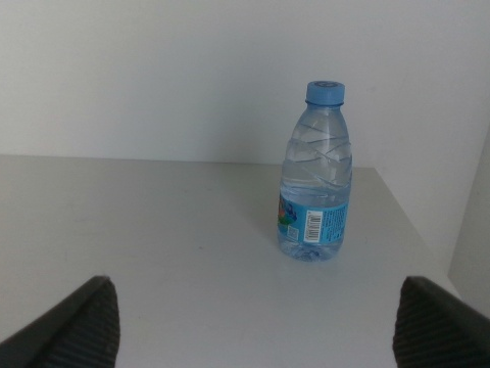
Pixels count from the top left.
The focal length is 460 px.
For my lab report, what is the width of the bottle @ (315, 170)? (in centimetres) approx. 6.3 centimeters
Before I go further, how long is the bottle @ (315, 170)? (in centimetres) approx. 16.7 centimeters
